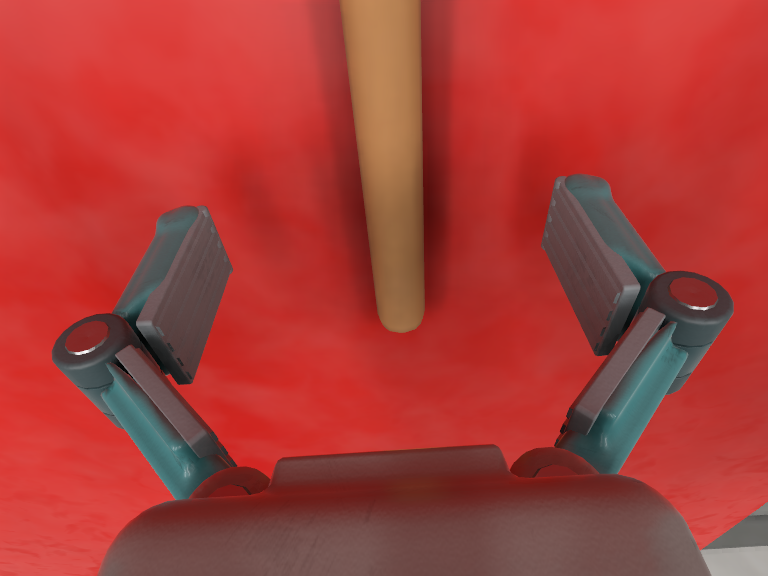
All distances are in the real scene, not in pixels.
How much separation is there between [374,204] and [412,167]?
0.063ft

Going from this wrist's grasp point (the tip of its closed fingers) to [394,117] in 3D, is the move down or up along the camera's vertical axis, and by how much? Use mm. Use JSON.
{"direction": "up", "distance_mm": 32}

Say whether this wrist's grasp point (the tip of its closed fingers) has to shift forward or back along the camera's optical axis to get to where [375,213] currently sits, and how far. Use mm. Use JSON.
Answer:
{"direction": "forward", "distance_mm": 28}

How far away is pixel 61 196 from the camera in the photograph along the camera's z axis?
176 mm

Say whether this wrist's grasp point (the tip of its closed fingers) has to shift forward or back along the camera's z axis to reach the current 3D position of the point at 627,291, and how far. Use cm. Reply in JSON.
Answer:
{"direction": "back", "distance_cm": 4.1}

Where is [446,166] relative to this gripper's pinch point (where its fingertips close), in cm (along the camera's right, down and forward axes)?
(2.4, -2.7, 3.8)

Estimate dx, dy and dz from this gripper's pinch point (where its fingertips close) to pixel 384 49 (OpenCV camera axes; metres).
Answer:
(0.001, -0.046, -0.012)

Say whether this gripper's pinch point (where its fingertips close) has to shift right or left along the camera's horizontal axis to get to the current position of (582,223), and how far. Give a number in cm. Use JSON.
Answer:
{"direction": "right", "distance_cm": 4.9}

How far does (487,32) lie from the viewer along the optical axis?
141mm

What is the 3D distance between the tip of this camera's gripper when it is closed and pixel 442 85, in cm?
5.5

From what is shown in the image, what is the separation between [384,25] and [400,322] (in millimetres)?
119

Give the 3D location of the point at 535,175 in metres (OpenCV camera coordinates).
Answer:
(0.059, -0.044, 0.178)

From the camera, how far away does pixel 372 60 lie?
0.13 meters

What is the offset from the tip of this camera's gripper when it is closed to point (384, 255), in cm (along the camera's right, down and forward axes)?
(0.1, 0.6, 4.1)

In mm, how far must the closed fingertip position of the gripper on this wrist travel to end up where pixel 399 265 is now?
45

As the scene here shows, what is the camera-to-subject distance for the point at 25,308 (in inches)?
8.62

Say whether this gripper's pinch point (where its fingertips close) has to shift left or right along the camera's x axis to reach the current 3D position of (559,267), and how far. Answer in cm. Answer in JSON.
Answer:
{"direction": "right", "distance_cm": 4.9}

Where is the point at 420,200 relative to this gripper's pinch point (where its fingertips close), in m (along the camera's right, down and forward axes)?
(0.014, -0.012, 0.028)

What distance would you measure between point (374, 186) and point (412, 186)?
0.01 metres

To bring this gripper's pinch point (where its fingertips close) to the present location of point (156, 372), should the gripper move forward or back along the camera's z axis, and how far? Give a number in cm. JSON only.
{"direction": "back", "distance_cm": 4.5}
